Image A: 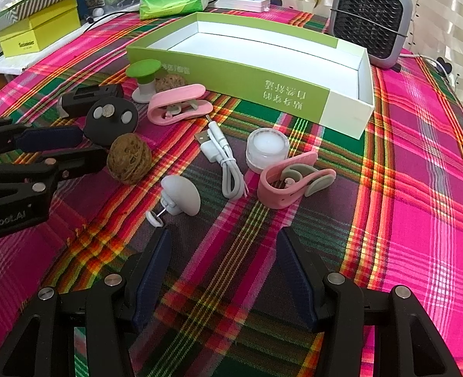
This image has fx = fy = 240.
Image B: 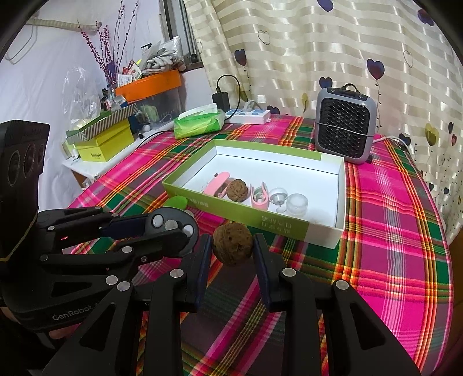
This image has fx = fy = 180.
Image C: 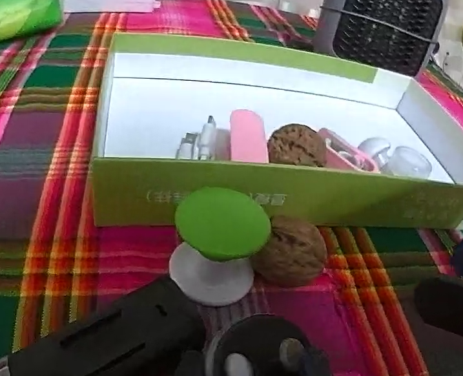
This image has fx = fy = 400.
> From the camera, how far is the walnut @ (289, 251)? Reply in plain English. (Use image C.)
The distance between the lens and the walnut @ (289, 251) is 5.7 in.
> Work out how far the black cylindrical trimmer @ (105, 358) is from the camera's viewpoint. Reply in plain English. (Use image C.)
Measured from the camera, the black cylindrical trimmer @ (105, 358) is 3.9 in away.
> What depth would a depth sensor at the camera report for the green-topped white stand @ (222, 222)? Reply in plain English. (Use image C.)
In camera coordinates, the green-topped white stand @ (222, 222) has a depth of 5.3 in.
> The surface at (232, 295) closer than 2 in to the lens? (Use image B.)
No.
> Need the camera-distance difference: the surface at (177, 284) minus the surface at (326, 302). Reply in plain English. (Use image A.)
The depth offset of the surface at (177, 284) relative to the surface at (326, 302) is 1.6 in.
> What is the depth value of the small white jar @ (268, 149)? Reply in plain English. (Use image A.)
The small white jar @ (268, 149) lies at roughly 5.6 in from the camera.
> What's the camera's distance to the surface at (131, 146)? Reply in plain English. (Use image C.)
The distance between the lens and the surface at (131, 146) is 8.1 in.
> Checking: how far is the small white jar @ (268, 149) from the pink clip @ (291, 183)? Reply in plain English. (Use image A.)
Between the small white jar @ (268, 149) and the pink clip @ (291, 183), the distance is 1.1 in.
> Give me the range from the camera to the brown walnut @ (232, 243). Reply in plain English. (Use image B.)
The estimated depth of the brown walnut @ (232, 243) from the camera is 4.3 in.
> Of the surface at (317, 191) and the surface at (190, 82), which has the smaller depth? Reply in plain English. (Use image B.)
Comparing the surface at (317, 191) with the surface at (190, 82), the nearer to the camera is the surface at (317, 191).
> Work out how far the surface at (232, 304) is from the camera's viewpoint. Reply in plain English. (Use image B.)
The surface at (232, 304) sits 5.6 in from the camera.
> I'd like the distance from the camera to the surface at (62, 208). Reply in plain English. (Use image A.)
From where the picture was taken, the surface at (62, 208) is about 5.2 in away.
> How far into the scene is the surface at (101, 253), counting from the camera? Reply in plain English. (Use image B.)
Relative to the camera, the surface at (101, 253) sits at a depth of 8.0 in.
